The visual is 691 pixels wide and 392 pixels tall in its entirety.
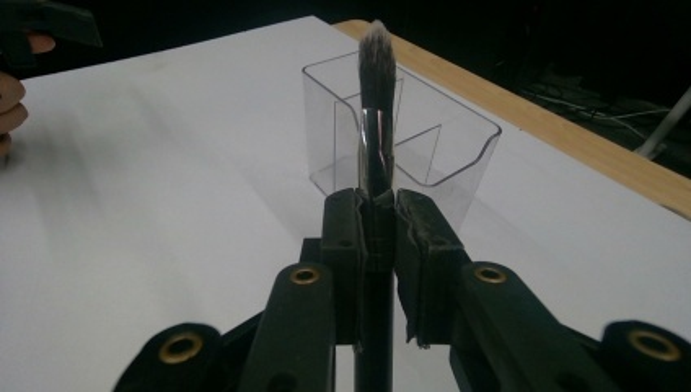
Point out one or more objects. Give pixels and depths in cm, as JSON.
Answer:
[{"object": "organizer", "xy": [443, 142], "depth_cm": 24.3}, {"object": "brush", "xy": [377, 98], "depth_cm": 8.6}]

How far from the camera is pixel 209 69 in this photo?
18.07 inches

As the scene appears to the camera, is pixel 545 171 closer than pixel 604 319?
No

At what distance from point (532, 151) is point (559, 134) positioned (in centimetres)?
8.7

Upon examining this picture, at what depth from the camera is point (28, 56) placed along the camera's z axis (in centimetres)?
27.6

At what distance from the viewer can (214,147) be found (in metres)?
0.345

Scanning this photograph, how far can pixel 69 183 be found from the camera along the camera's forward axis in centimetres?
30.2

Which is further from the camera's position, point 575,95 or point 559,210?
point 575,95

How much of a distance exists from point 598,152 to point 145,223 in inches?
18.12

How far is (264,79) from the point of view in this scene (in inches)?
17.51

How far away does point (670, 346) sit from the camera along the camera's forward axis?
53 millimetres

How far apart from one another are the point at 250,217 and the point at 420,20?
1724 mm

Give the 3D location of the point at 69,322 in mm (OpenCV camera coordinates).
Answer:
(-171, 79, 218)

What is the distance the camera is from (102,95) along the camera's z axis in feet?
1.324

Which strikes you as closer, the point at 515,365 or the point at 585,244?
the point at 515,365

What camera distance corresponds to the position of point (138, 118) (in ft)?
1.228

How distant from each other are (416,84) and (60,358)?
27.7cm

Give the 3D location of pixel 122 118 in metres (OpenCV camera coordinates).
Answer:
(-0.235, -0.082, 0.373)
